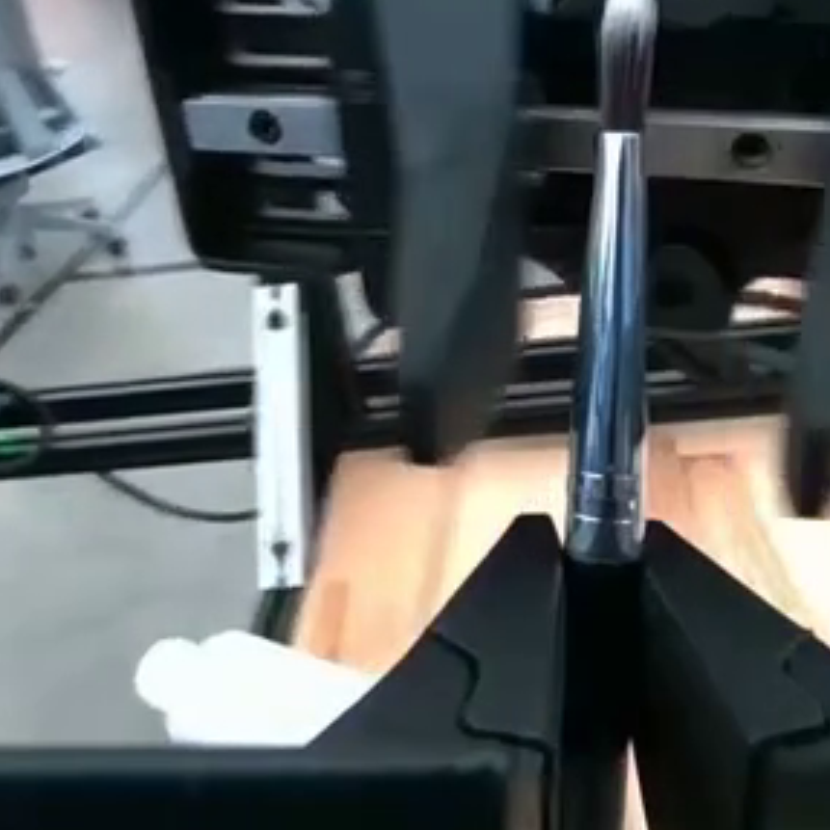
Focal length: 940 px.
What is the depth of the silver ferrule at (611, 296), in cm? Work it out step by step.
True span: about 4.3 cm
Endpoints: (604, 562), (616, 132)
Apparent span = sqrt((616 - 604)^2 + (562 - 132)^2) = 430 px
Distance from the camera = focal length * true span / apparent span = 940 * 4.3 / 430 = 9.4 cm
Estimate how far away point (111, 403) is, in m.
0.583
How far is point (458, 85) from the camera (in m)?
0.121
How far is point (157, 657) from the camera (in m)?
0.360
